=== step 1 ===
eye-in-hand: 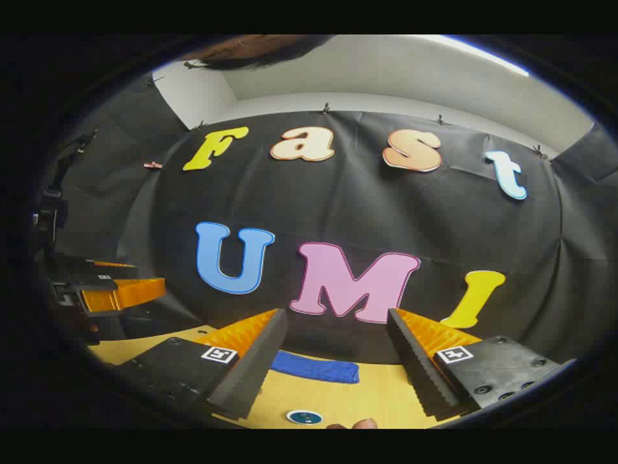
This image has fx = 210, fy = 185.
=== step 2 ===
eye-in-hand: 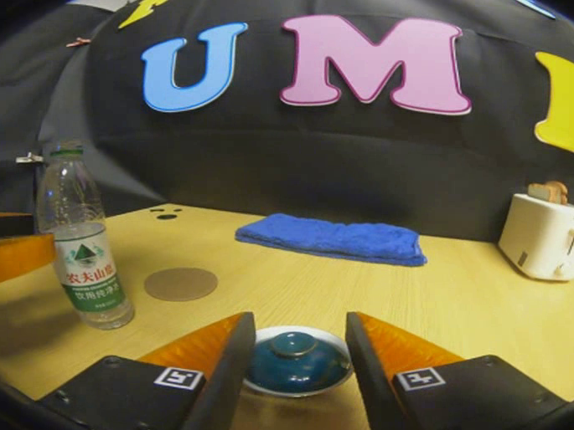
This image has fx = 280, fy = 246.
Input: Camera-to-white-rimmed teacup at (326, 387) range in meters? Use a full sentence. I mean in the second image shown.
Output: From where the picture was taken, the white-rimmed teacup at (326, 387) is about 0.128 m away.
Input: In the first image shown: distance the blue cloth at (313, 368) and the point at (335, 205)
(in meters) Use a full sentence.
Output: The blue cloth at (313, 368) and the point at (335, 205) sit about 0.724 m from each other.
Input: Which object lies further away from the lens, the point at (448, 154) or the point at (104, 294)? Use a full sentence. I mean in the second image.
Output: Between the point at (448, 154) and the point at (104, 294), the more distant from the lens is the point at (448, 154).
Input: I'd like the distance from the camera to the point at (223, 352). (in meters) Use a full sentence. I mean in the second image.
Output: The range from the camera to the point at (223, 352) is 0.101 m.
